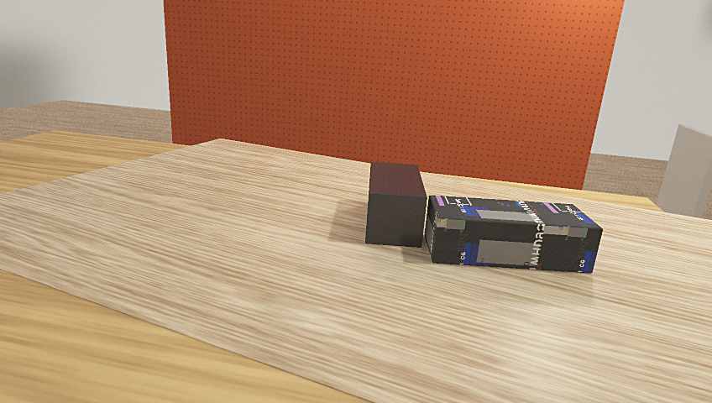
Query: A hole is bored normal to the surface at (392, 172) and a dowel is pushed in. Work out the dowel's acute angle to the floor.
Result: 90 degrees
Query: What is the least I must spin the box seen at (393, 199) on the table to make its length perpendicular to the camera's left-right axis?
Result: 1 degree
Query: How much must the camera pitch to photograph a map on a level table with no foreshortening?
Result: 71 degrees
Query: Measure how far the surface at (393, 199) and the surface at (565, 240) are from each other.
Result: 0.13 meters
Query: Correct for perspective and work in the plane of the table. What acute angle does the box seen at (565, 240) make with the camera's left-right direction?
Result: 1 degree
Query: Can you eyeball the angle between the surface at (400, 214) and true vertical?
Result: 0 degrees
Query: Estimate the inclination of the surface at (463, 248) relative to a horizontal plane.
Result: 90 degrees
